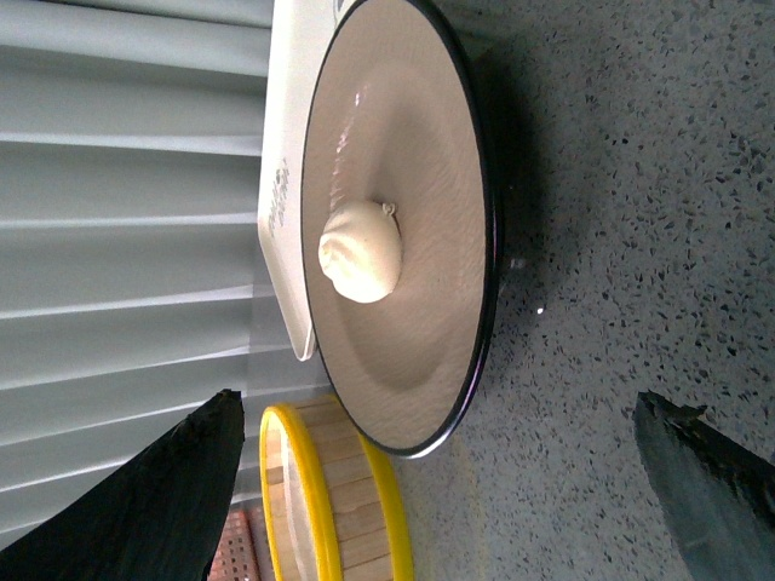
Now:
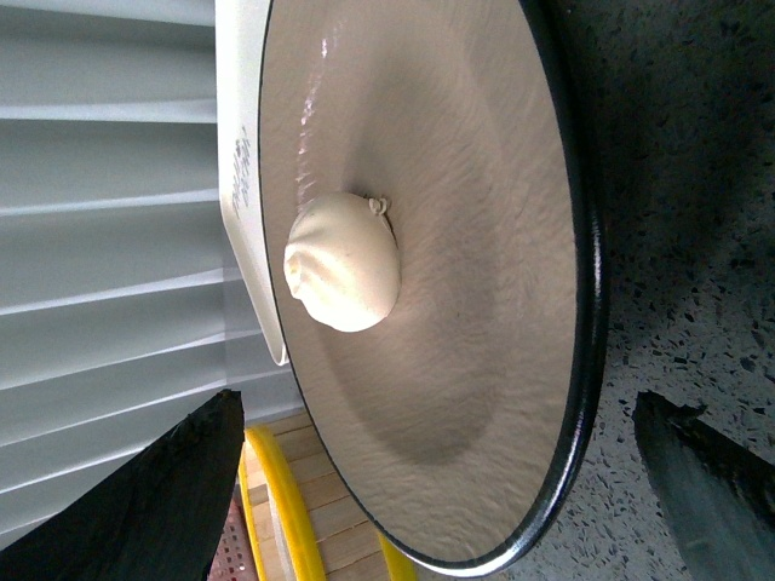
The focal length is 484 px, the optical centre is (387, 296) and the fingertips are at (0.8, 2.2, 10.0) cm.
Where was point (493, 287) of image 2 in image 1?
[459, 256]
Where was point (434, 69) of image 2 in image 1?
[427, 116]
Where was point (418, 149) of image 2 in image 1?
[416, 168]
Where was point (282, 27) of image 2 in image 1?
[328, 84]
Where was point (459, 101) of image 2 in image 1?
[441, 135]
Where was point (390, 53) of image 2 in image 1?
[401, 105]
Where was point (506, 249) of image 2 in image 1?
[467, 229]
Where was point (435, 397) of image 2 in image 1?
[422, 345]
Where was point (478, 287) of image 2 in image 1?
[451, 258]
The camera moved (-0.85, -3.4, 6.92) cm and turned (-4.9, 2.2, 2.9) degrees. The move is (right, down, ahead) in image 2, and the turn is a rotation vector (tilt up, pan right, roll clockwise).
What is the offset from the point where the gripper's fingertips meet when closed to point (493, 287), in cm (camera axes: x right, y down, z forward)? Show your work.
In image 1: (459, 256)
Lens distortion: small
Corrected for the turn = (459, 256) rotated by (4.9, -2.2, -2.9) degrees = (438, 211)
Shift in y = 211 - 287 = -76 px
Pixels from centre = 211 - 296 = -85 px
Depth = (focal length · move down - pixels from centre · move ahead) / shift = (484 · (-3.4) - (-85) · 6.92) / (-76) = (-1645.6 - (-588.2)) / (-76) = -1057.4 / (-76) = 13.9 cm
Right of the camera = (x - centre x) · depth / focal length = (493 - 387) · 13.9 / 484 = 3.0 cm
Down from the camera = (y - centre y) · depth / focal length = (287 - 296) · 13.9 / 484 = -0.3 cm
Offset = (right, down, depth) - fingertips = (3.0, -0.3, 13.9) - (0.8, 2.2, 10.0) = (2.2, -2.5, 3.9) cm
Between the fingers? no
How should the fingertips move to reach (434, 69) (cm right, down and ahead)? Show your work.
In image 1: (427, 116)
Lens distortion: small
Corrected for the turn = (427, 116) rotated by (4.9, -2.2, -2.9) degrees = (399, 66)
Shift in x = 399 - 434 = -35 px
Pixels from centre = 399 - 387 = 12 px
Depth = (focal length · move right - pixels from centre · move ahead) / shift = (484 · (-0.85) - 12 · 6.92) / (-35) = (-411.4 - 83.04) / (-35) = -494.44 / (-35) = 14.1 cm
Right of the camera = (x - centre x) · depth / focal length = (434 - 387) · 14.1 / 484 = 1.4 cm
Down from the camera = (y - centre y) · depth / focal length = (69 - 296) · 14.1 / 484 = -6.6 cm
Offset = (right, down, depth) - fingertips = (1.4, -6.6, 14.1) - (0.8, 2.2, 10.0) = (0.6, -8.8, 4.1) cm
Between the fingers? no
